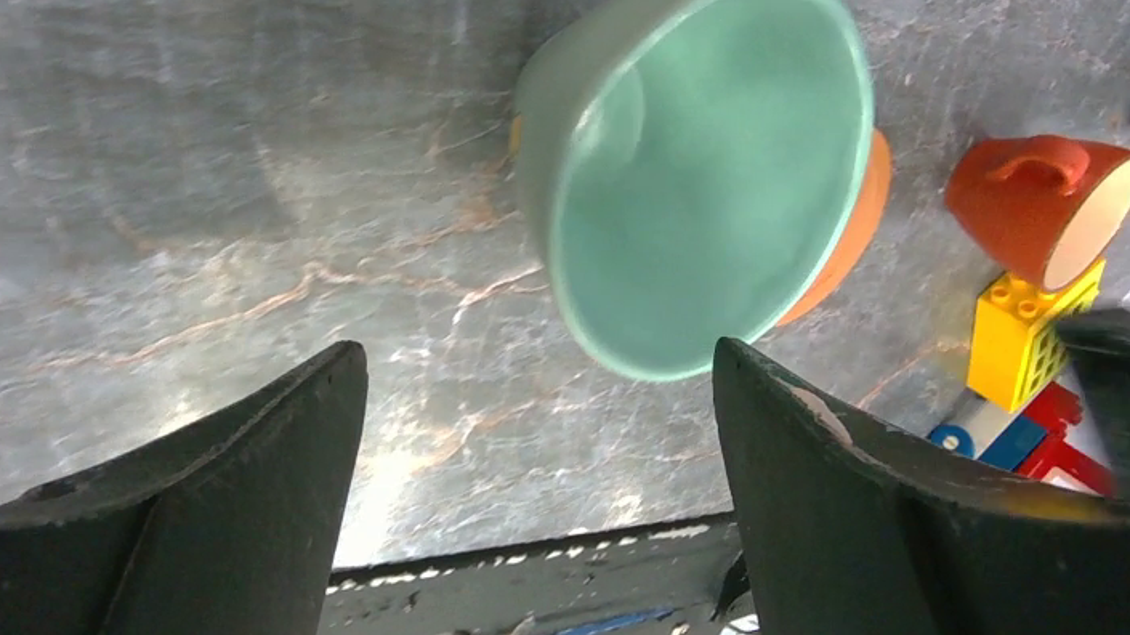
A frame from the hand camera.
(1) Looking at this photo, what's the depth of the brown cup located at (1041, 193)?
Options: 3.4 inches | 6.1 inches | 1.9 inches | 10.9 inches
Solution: 10.9 inches
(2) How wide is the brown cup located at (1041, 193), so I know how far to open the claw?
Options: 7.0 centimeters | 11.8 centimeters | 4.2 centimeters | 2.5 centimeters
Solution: 7.0 centimeters
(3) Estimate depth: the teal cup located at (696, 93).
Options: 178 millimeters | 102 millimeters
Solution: 178 millimeters
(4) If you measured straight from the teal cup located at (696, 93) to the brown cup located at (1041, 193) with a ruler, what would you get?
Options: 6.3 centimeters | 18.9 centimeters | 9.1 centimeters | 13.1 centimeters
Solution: 18.9 centimeters
